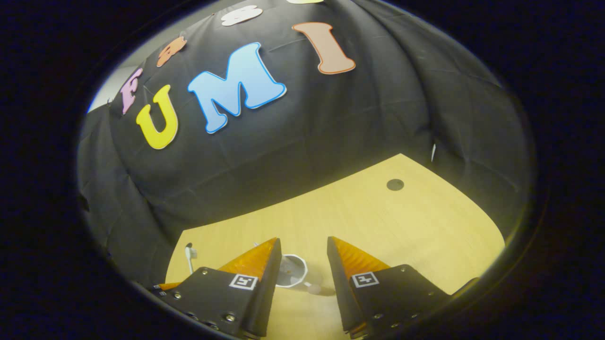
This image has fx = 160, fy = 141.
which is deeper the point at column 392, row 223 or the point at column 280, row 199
The point at column 280, row 199 is further away.
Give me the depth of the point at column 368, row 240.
Somewhere near 291 mm.
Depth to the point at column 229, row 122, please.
I'd say 464 mm.
